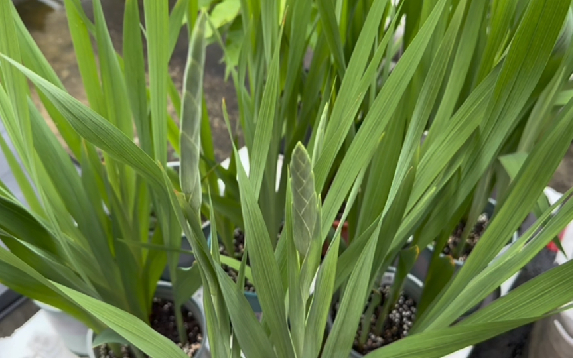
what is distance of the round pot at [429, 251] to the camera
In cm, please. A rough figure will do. 85 cm
